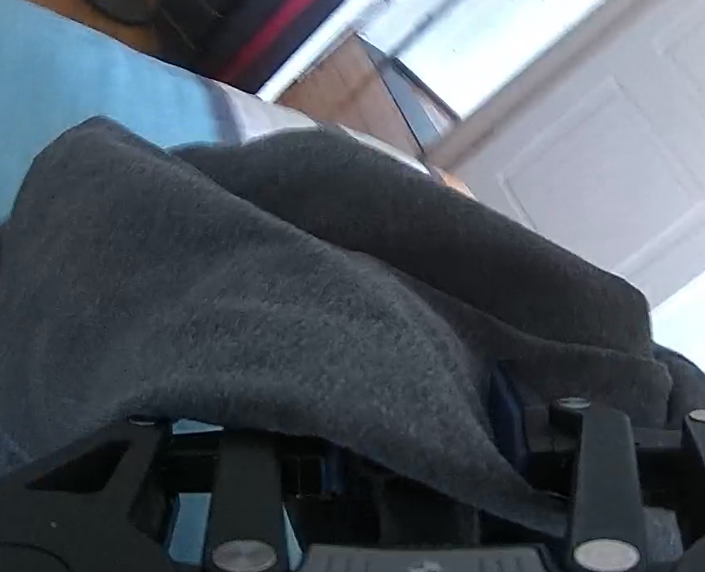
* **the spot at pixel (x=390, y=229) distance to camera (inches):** 6
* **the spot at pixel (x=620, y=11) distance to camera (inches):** 68
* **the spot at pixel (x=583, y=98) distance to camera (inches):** 70
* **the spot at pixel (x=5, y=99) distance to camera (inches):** 13
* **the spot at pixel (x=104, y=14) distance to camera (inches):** 49
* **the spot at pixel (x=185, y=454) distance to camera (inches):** 4
